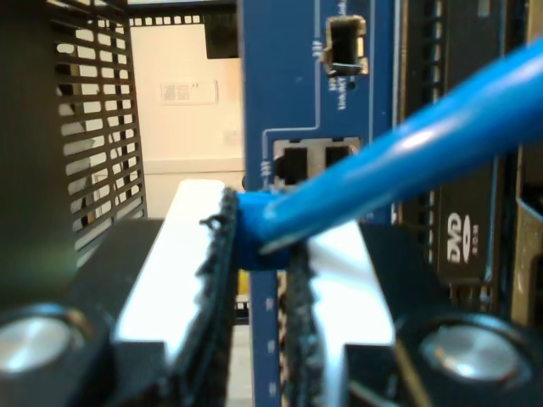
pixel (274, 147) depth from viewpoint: 0.151 m
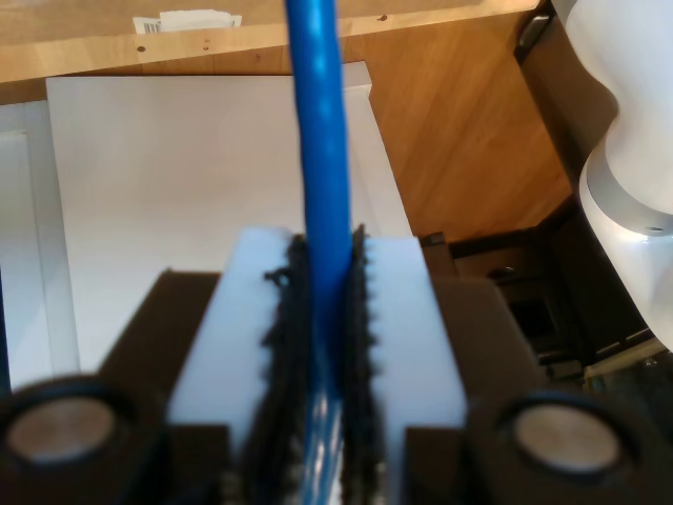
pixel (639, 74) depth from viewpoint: 0.453 m
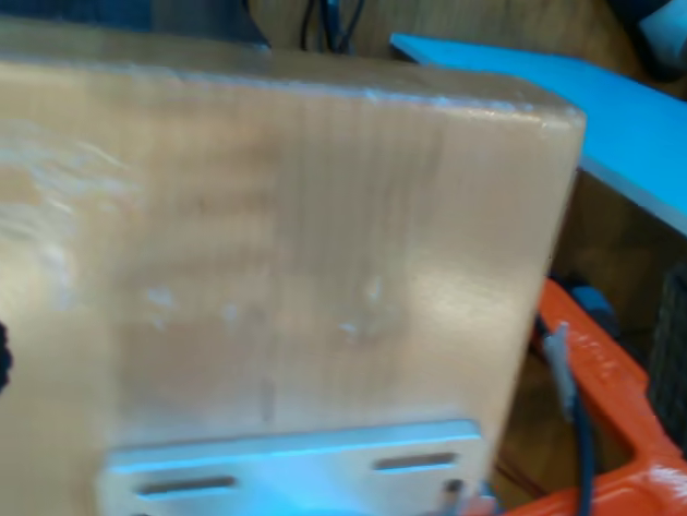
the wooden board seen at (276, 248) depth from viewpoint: 0.191 m
